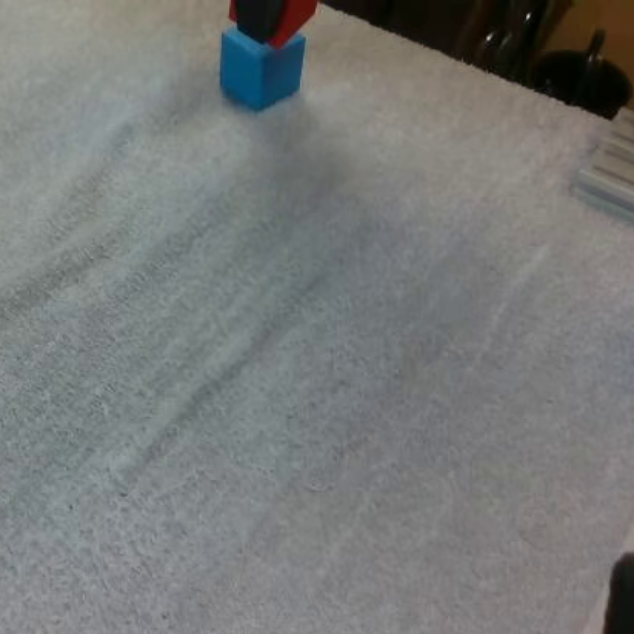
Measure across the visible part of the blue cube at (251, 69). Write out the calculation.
Actual size ≈ 5.3 cm
Edges: (220, 66), (300, 74)
Size in the image = √((300 - 220)² + (74 - 66)²) = 80 px
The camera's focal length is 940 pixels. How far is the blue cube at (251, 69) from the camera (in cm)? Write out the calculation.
Distance = focal length × actual size / size in the image = 940 × 5.3 / 80 = 62.3 cm
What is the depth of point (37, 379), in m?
0.489
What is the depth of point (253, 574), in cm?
42.6
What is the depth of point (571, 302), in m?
0.528
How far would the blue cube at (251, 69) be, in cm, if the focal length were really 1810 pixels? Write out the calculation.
Distance = focal length × actual size / size in the image = 1810 × 5.3 / 80 = 119.9 cm
